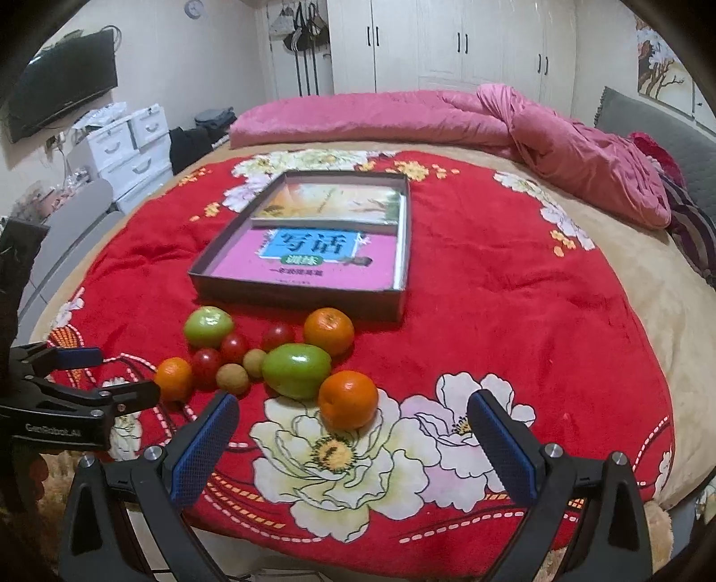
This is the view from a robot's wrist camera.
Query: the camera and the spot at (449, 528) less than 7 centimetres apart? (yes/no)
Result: No
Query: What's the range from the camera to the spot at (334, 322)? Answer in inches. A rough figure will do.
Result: Roughly 9 inches
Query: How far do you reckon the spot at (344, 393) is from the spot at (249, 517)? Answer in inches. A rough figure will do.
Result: Roughly 5 inches
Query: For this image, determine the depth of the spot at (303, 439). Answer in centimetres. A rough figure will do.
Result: Roughly 18 centimetres
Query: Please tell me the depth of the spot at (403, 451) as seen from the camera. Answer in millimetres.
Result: Roughly 168 millimetres
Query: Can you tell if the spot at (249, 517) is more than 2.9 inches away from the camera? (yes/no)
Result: Yes
